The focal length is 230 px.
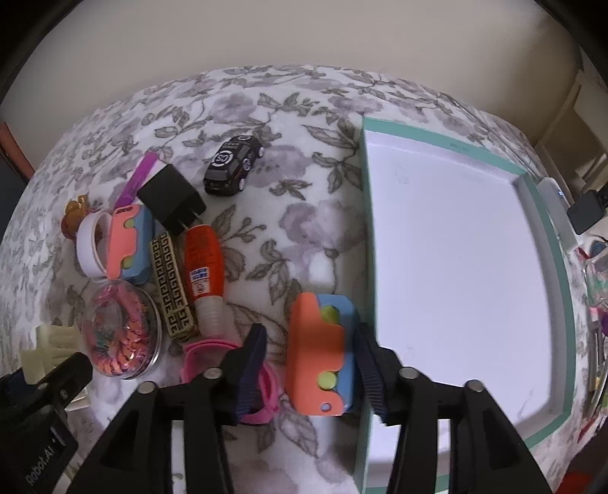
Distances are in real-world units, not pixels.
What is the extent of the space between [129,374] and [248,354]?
9.9 centimetres

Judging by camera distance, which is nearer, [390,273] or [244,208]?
[390,273]

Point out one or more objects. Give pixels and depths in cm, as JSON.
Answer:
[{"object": "orange-and-blue foam block", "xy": [319, 357], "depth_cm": 11.5}, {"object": "black toy car", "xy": [233, 163], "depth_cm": 16.4}]

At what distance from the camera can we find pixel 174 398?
0.209 ft

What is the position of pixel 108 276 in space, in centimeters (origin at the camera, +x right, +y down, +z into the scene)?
(-14.9, 0.7, 12.6)

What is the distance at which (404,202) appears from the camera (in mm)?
176

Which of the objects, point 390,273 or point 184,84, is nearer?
point 390,273

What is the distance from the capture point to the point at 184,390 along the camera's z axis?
0.069m

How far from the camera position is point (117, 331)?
11.4 cm

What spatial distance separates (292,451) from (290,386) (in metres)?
0.049

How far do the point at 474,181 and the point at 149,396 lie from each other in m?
0.301

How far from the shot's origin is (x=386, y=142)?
0.646 ft

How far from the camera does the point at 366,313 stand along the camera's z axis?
142mm

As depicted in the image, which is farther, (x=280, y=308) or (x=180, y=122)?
(x=180, y=122)

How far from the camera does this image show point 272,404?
11.3 cm

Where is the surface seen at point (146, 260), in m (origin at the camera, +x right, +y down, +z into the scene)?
(-0.120, -0.005, 0.144)

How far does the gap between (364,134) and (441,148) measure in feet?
0.308

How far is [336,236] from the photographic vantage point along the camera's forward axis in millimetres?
166
